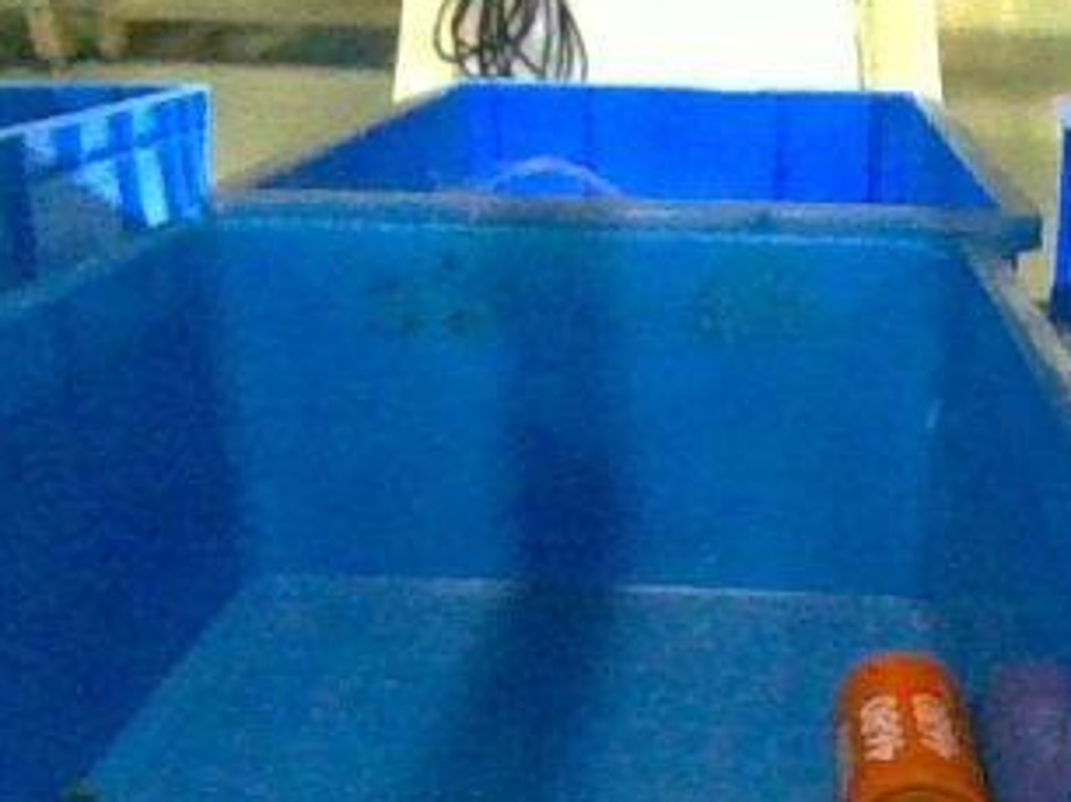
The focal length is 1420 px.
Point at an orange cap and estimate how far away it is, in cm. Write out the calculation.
Position in the image: (908, 744)
Edges: (836, 758), (973, 750)
Apparent size = √((973 - 836)² + (758 - 750)²) = 137 px
True size ≈ 4.3 cm
Distance = focal length × true size / apparent size = 1420 × 4.3 / 137 = 44.6 cm
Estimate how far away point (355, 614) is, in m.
0.589
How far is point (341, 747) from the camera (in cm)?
50.4
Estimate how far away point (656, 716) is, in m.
0.529
